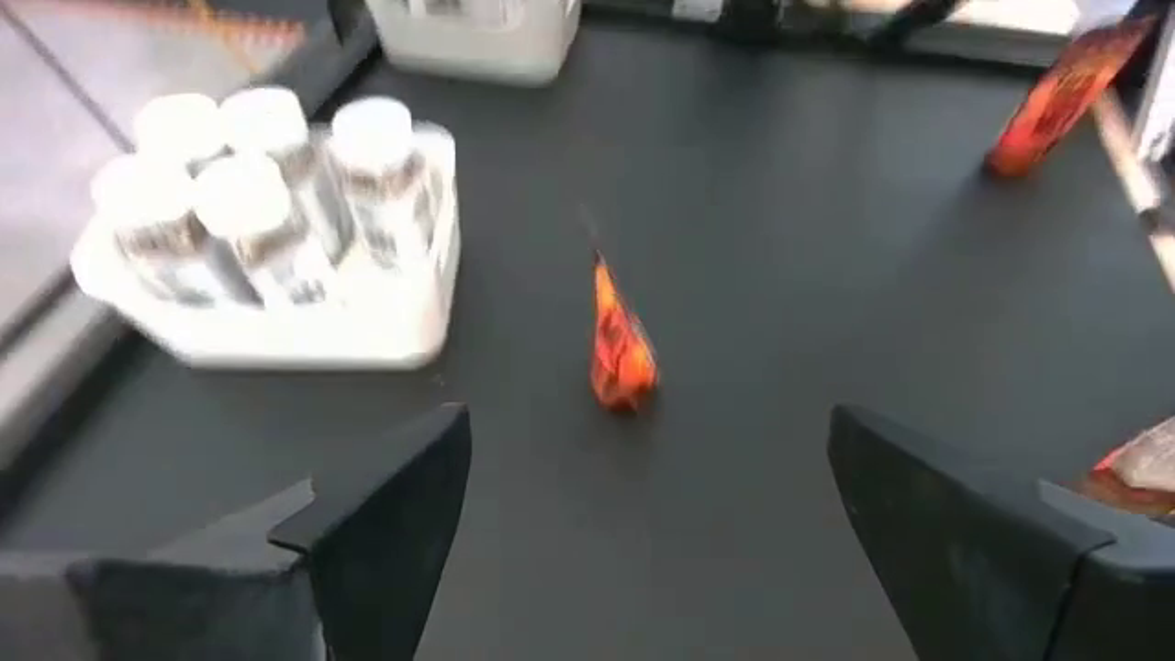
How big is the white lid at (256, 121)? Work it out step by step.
Physical size ≈ 4.2 cm
Endpoints: (224, 129), (301, 112)
Size in the image = √((301 − 224)² + (129 − 112)²) = 79 px
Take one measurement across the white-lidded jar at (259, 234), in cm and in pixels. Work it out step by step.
Physical size ≈ 3.8 cm
Endpoints: (231, 251), (297, 214)
Size in the image = √((297 − 231)² + (251 − 214)²) = 76 px
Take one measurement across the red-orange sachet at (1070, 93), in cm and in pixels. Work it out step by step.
Physical size ≈ 4.3 cm
Endpoints: (1045, 72), (1087, 107)
Size in the image = √((1087 − 1045)² + (107 − 72)²) = 55 px
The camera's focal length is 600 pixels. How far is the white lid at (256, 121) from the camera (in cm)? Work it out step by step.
Depth = focal length × physical size ÷ size in the image = 600 × 4.2 ÷ 79 = 31.9 cm
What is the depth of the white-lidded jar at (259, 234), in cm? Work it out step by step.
Depth = focal length × physical size ÷ size in the image = 600 × 3.8 ÷ 76 = 30.0 cm
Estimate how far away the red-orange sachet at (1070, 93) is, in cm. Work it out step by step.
Depth = focal length × physical size ÷ size in the image = 600 × 4.3 ÷ 55 = 46.9 cm
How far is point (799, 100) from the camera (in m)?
0.56
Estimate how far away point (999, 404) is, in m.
0.37
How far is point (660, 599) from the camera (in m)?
0.30
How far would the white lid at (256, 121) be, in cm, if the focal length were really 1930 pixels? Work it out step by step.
Depth = focal length × physical size ÷ size in the image = 1930 × 4.2 ÷ 79 = 102.6 cm
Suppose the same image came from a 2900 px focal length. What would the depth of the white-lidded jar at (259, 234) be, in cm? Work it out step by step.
Depth = focal length × physical size ÷ size in the image = 2900 × 3.8 ÷ 76 = 145.0 cm
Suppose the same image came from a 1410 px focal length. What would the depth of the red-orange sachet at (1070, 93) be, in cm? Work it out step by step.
Depth = focal length × physical size ÷ size in the image = 1410 × 4.3 ÷ 55 = 110.2 cm
